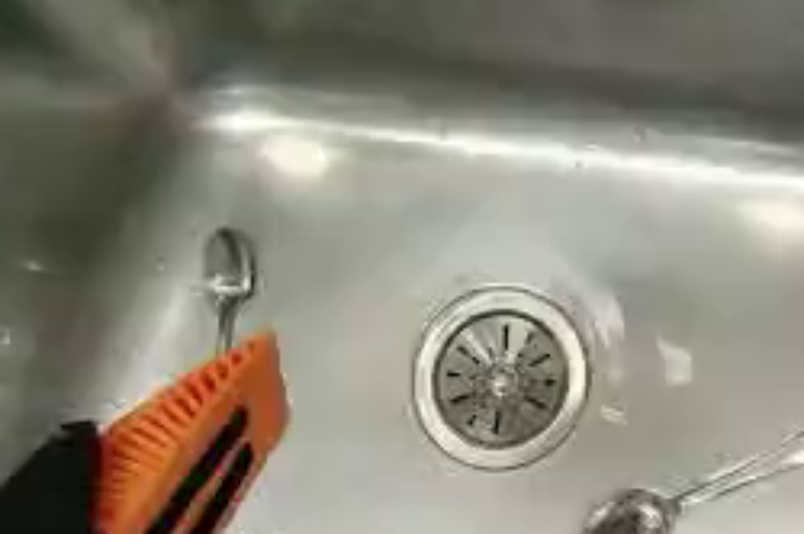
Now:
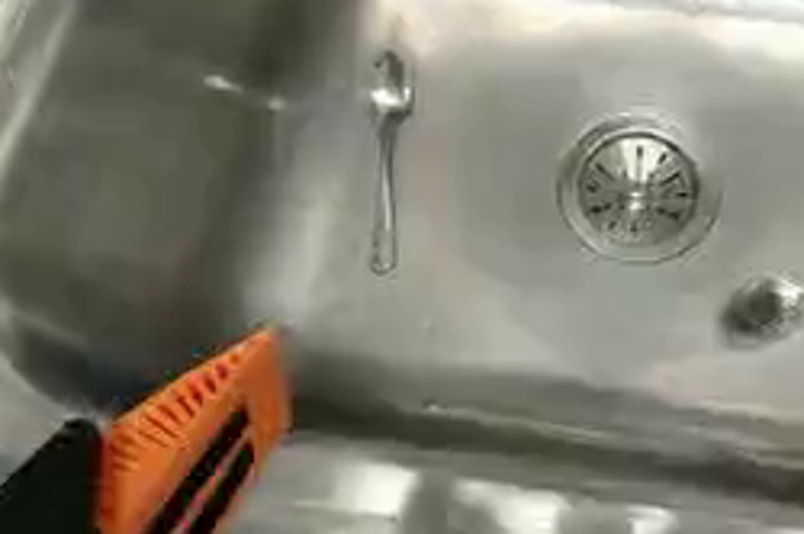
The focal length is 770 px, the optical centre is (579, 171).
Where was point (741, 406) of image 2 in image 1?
out of view
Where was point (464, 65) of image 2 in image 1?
[311, 238]
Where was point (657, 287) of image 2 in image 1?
[518, 495]
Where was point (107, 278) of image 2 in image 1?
out of view
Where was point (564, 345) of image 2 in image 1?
out of view
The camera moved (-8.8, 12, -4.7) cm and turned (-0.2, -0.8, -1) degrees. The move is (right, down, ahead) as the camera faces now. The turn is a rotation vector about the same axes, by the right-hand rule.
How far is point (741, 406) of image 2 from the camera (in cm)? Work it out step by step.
In image 1: out of view, so can't triangulate
Estimated depth ≈ 47.5 cm
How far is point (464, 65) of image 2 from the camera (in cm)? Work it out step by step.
In image 1: (311, 238)
Lens distortion: small
Without the rotation = (311, 238) rotated by (0.2, 0.8, 1) degrees = (322, 230)
Disparity in y = 230 - 65 = 165 px
Pixels from centre = 230 - 171 = 59 px
Depth = (focal length * move down - pixels from centre * move ahead) / disparity = (770 * 12 - 59 * (-4.7)) / 165 = (9240 - (-277.3)) / 165 = 9517.3 / 165 = 57.7 cm
